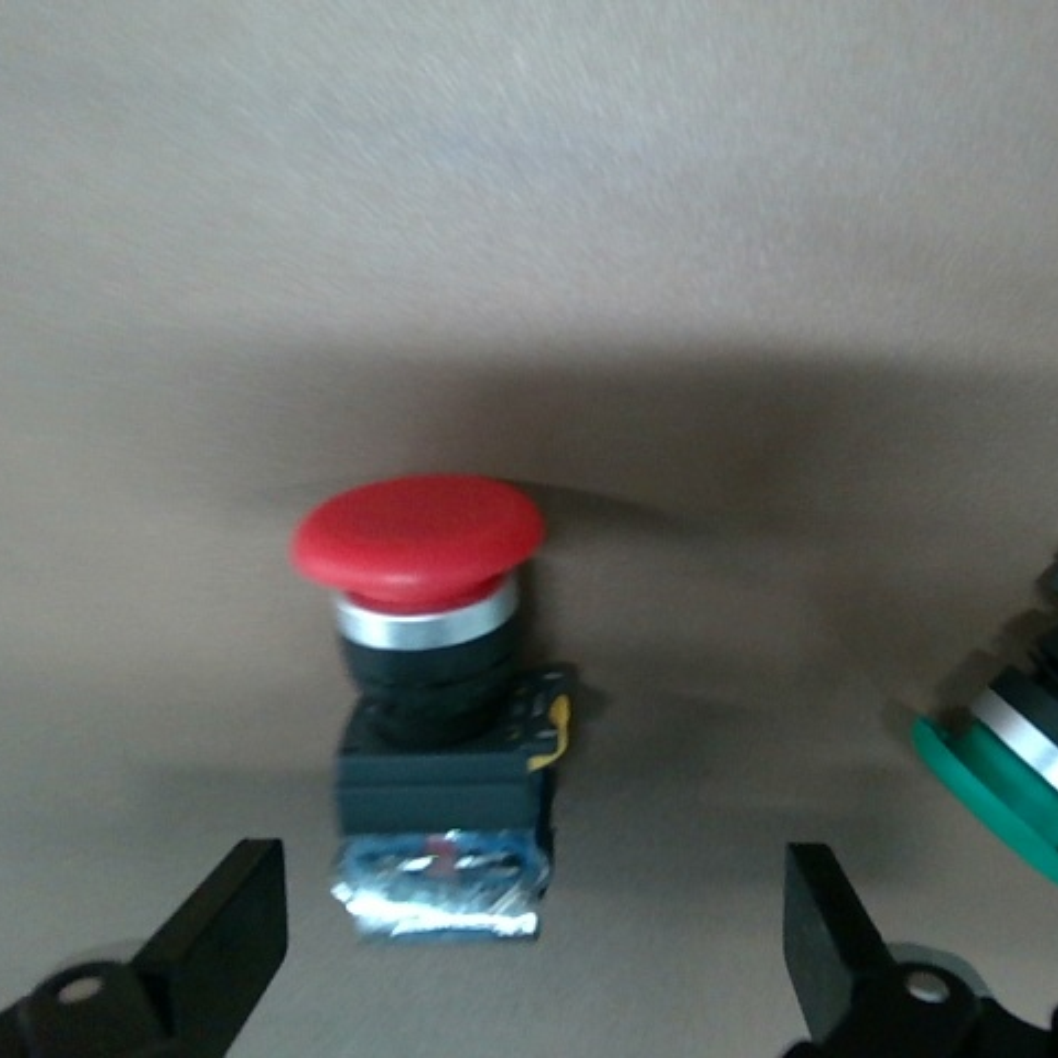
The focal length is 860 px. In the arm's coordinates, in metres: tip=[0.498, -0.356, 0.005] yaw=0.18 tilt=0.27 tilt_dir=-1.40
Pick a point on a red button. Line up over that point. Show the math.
Red button: at (430, 541)
Where the gripper would land: (537, 861)
Error right in the picture ≈ -0.014 m
Error up in the picture ≈ 0.070 m
Picture right, in the arm's axes = (cos(yaw), sin(yaw)) = (cos(0.18), sin(0.18)) = (0.984, 0.179)
Picture up, in the arm's axes = (-sin(yaw), cos(yaw)) = (-0.179, 0.984)
Move = error right × picture right + error up × picture up = -0.014 × (0.984, 0.179) + 0.070 × (-0.179, 0.984) = (-0.026, 0.066) m
Target = tip + move = (0.498, -0.356) + (-0.026, 0.066) = (0.472, -0.290) m
Length of the move = √((-0.026)² + 0.066²) = 0.071 m
Lined up before moving (within 0.02 m)? 0.071 ≥ 0.02, so no
